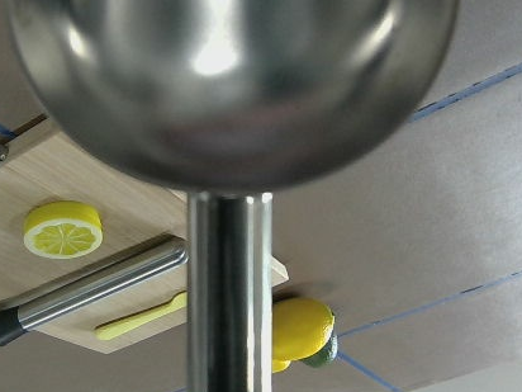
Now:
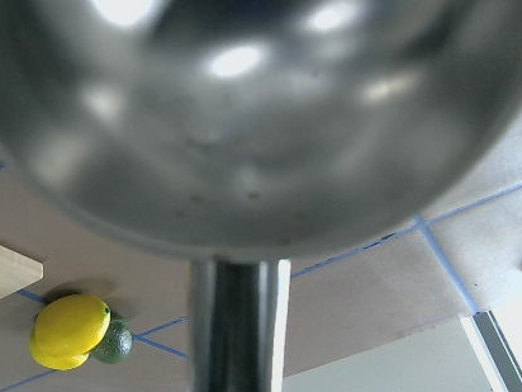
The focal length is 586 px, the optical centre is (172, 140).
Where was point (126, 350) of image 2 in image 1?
[333, 355]
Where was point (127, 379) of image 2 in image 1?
[286, 385]
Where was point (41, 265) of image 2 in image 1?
[284, 267]
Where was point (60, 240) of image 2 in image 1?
[314, 242]
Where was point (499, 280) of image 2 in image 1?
out of view
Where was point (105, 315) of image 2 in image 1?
[332, 318]
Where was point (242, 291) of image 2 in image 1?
on the gripper
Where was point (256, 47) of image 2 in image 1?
out of view
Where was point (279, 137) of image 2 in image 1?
out of view
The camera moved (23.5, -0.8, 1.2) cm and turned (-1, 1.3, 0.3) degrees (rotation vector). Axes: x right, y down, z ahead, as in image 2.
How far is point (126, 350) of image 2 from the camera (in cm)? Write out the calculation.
Match in image 1: (333, 355)
Lens distortion: small
Corrected for the turn = (333, 355) rotated by (1, -1.3, -0.3) degrees = (319, 341)
Disparity in x = 319 - 126 = 193 px
Pixels from centre = 319 - 172 = 147 px
Depth = (focal length · move right - pixels from centre · move ahead) / disparity = (586 · 23.5 - 147 · 1.2) / 193 = (13771 - 176.4) / 193 = 13594.6 / 193 = 70.4 cm
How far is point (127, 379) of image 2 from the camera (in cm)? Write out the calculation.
Match in image 1: (286, 385)
Lens distortion: small
Corrected for the turn = (286, 385) rotated by (1, -1.3, -0.3) degrees = (273, 372)
Disparity in x = 273 - 127 = 146 px
Pixels from centre = 273 - 172 = 101 px
Depth = (focal length · move right - pixels from centre · move ahead) / disparity = (586 · 23.5 - 101 · 1.2) / 146 = (13771 - 121.2) / 146 = 13649.8 / 146 = 93.5 cm
